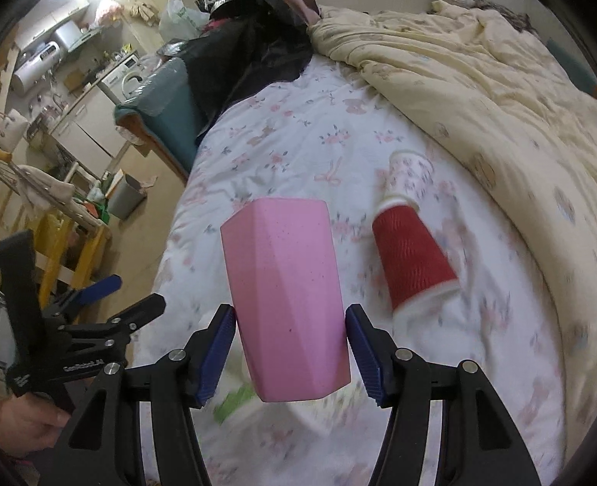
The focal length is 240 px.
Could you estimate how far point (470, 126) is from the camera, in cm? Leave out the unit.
26.1
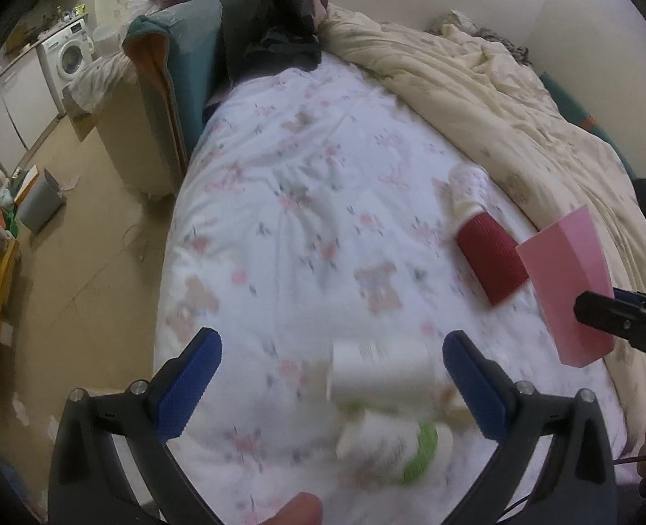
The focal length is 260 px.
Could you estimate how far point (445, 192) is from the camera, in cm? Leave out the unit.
38.0
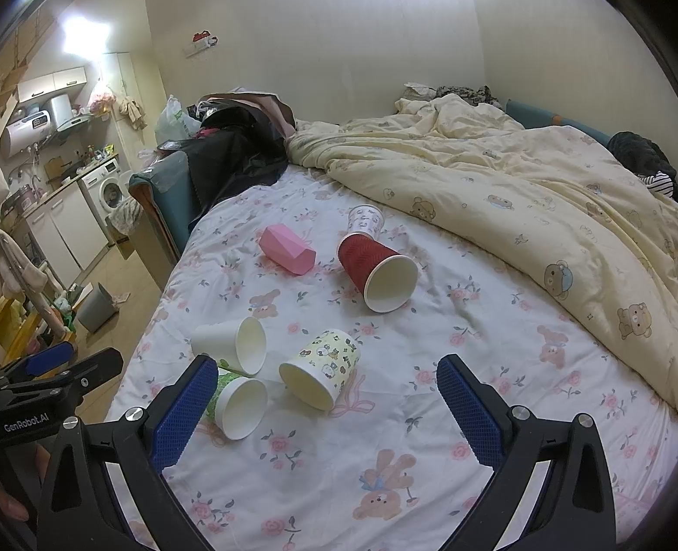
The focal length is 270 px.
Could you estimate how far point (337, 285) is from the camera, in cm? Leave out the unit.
42.6
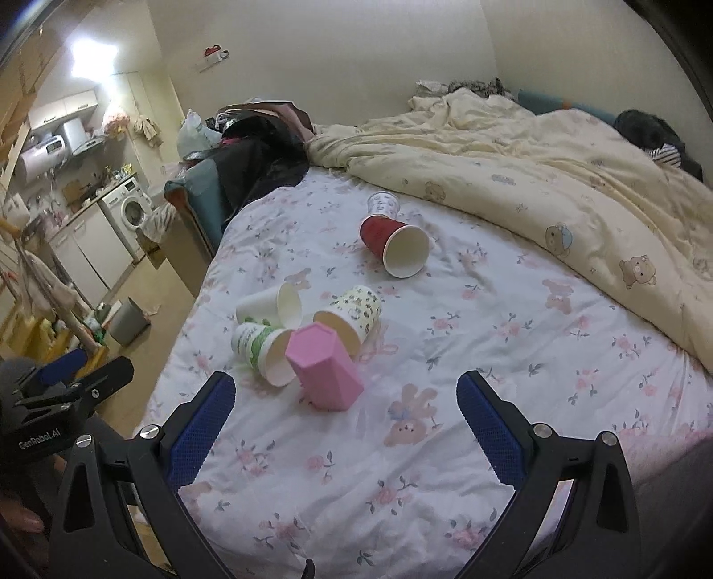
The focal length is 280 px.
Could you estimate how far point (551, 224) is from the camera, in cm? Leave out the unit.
34.1
